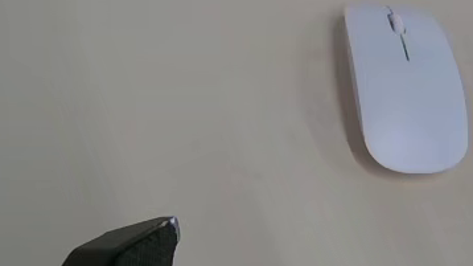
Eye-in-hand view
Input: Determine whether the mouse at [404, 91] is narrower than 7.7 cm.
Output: Yes
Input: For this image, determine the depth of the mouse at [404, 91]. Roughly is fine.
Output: I'd say 26 cm.
